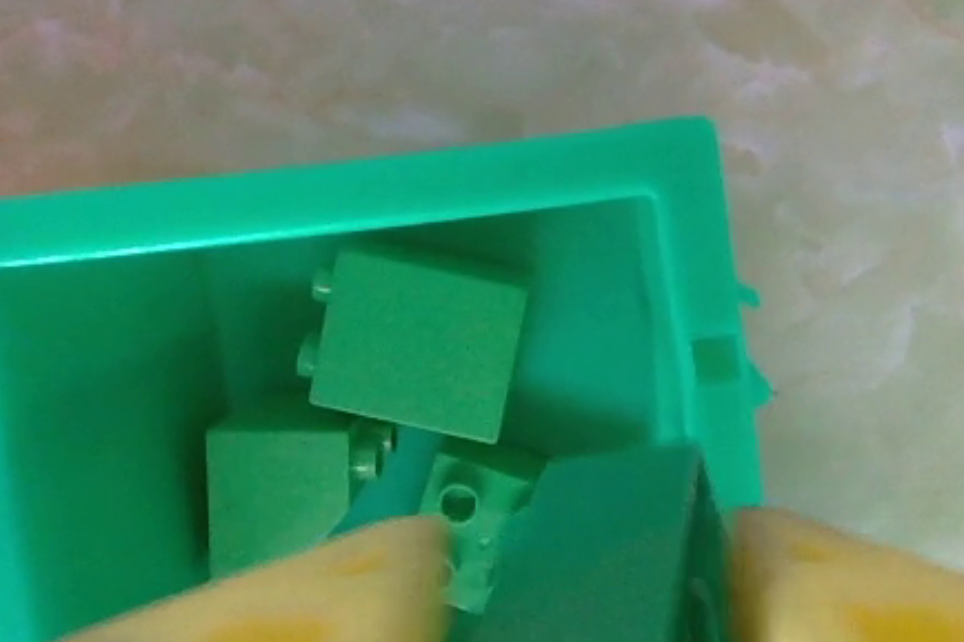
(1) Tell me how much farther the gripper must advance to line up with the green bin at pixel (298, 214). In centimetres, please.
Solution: 4 cm
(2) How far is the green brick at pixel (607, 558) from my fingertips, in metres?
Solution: 0.01 m
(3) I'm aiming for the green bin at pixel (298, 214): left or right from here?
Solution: left
